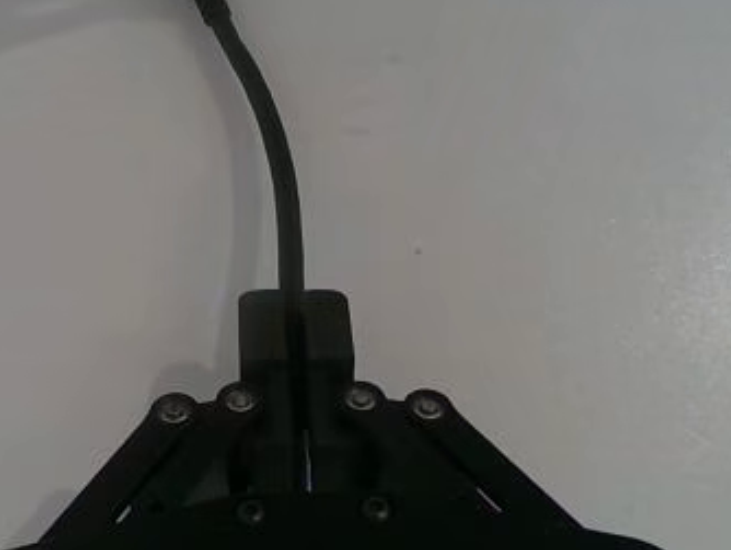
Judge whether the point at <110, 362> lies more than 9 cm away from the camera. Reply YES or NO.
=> YES.
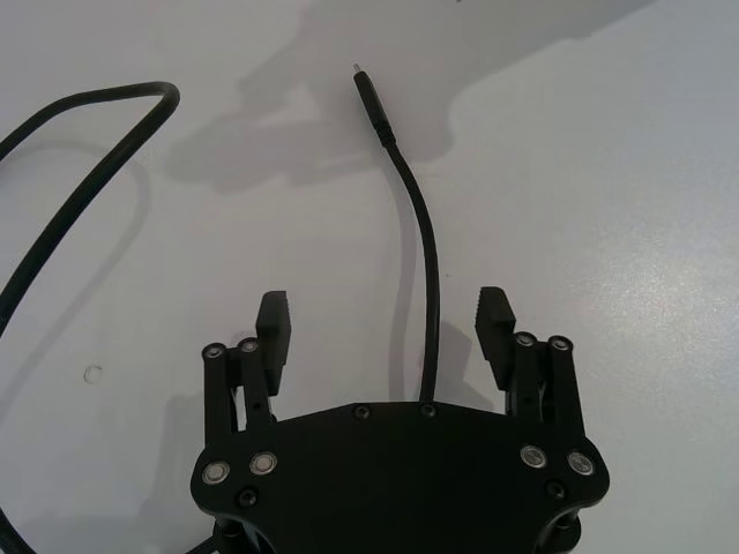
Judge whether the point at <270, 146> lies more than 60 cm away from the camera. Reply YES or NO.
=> NO.
